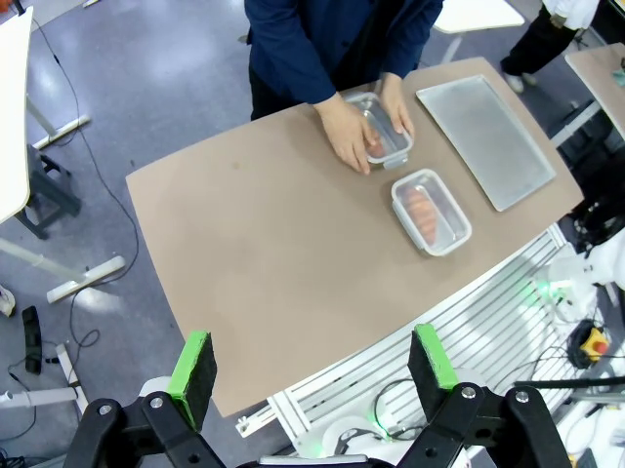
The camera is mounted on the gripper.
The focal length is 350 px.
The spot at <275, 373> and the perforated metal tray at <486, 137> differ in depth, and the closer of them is the spot at <275, 373>.
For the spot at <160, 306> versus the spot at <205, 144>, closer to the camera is the spot at <205, 144>.
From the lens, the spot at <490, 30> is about 244.3 cm away.
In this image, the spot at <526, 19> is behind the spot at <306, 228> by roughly 185.1 cm.
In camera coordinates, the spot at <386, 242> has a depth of 78.2 cm.
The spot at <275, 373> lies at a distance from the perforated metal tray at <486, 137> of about 84.0 cm.
